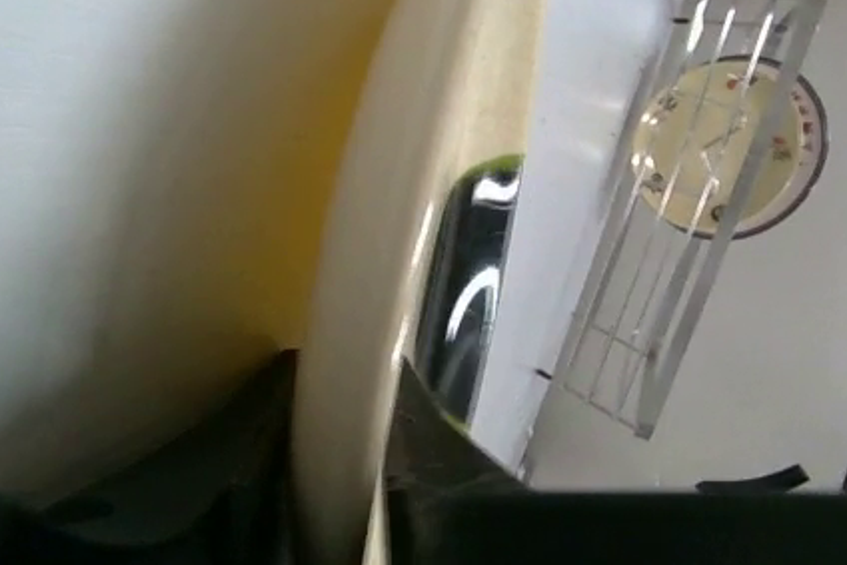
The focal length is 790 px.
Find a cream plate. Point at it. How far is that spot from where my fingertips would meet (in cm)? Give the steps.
Where the fingertips would meet: pixel (340, 367), depth: about 14.9 cm
Cream plate: pixel (692, 140), depth: about 68.5 cm
Forward = object depth - fingertip depth = 68.5 - 14.9 = 53.6 cm
Right of the fingertips: about 28.9 cm
Down from the fingertips: about -13.8 cm
Distance = sqrt(forward^2 + right^2 + down^2) = sqrt(53.6^2 + 28.9^2 + (-13.8)^2) = 62.4 cm
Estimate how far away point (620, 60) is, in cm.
49.5
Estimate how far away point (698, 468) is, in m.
1.082
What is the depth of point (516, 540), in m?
0.033
